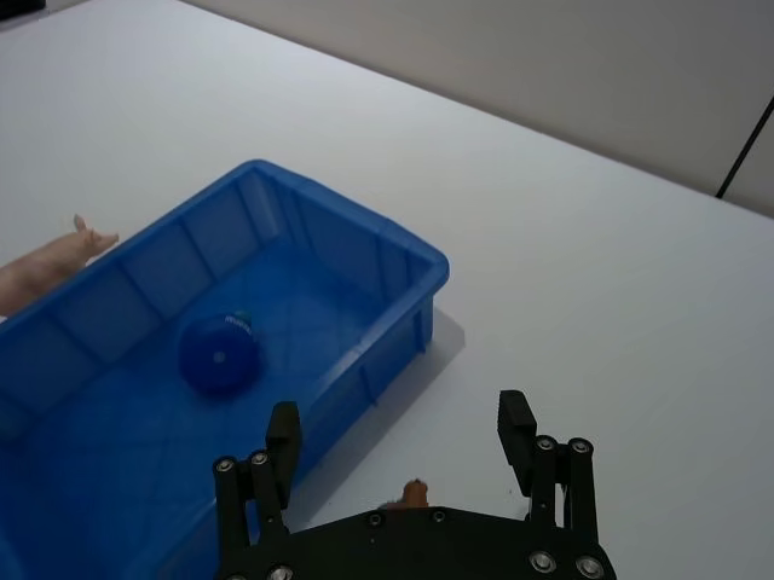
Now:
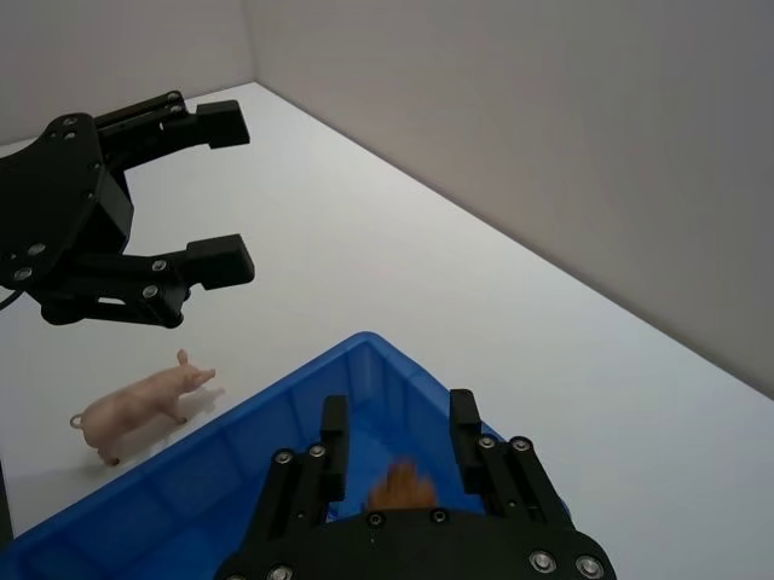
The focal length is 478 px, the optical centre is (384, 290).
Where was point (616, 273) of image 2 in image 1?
[506, 90]
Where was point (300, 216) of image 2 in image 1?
[195, 99]
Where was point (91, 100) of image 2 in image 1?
out of view
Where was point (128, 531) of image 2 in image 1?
[46, 367]
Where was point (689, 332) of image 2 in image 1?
[579, 130]
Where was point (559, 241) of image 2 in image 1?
[451, 71]
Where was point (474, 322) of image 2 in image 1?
[375, 157]
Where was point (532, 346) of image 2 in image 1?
[432, 167]
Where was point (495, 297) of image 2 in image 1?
[394, 134]
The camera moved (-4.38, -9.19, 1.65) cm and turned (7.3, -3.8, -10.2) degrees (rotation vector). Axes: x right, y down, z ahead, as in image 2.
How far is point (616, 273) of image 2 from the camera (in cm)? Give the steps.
In image 1: (506, 90)
Lens distortion: small
With the camera's turn undone = (506, 90) rotated by (-7.3, 3.8, 10.2) degrees = (562, 181)
Shift in y = 181 - 273 = -92 px
Pixels from centre = 181 - 290 = -109 px
Depth = (focal length * move down - pixels from centre * move ahead) / shift = (478 * (-9.19) - (-109) * 1.65) / (-92) = (-4392.82 - (-179.85)) / (-92) = -4212.97 / (-92) = 45.8 cm
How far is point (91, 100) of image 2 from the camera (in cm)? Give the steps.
In image 1: out of view, so can't triangulate
Depth by eye ≈ 74.5 cm
